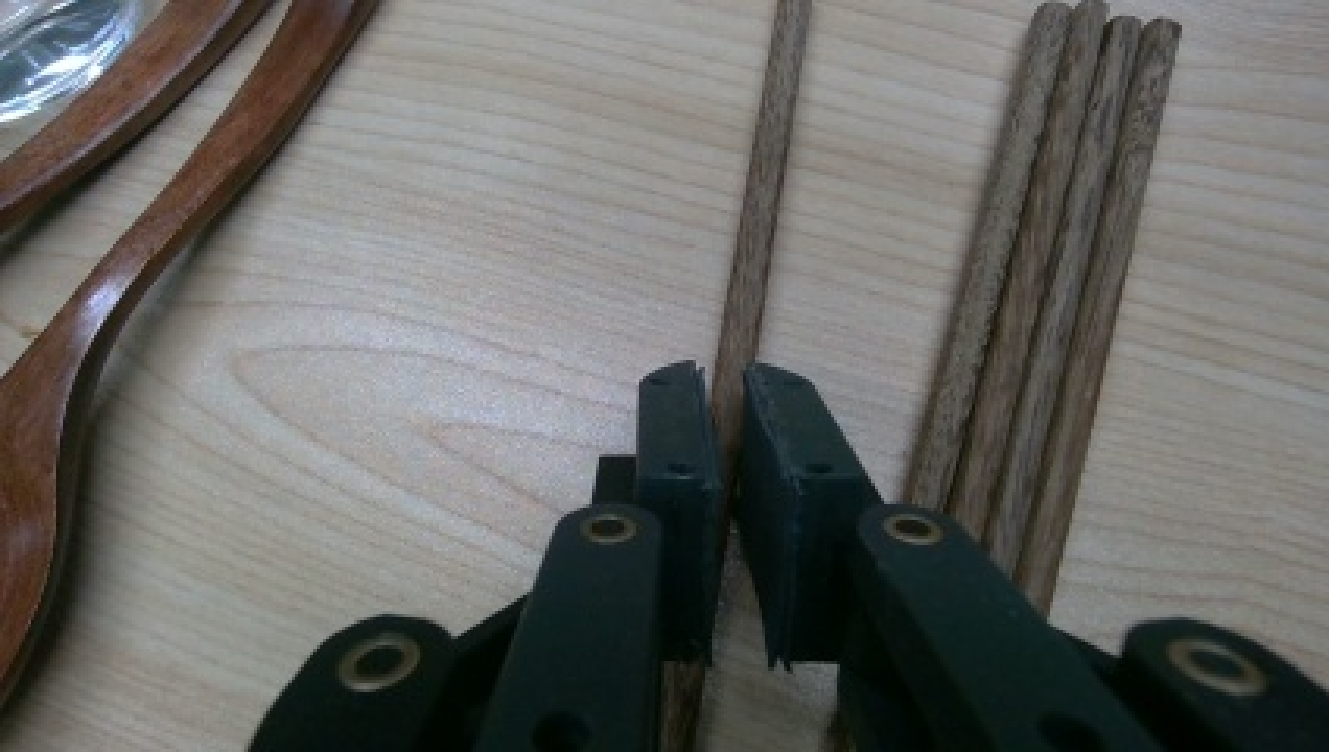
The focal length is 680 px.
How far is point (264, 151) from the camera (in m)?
0.133
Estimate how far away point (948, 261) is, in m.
0.127
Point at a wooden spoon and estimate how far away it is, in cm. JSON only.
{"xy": [183, 36], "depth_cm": 14.1}
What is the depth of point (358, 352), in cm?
12.1
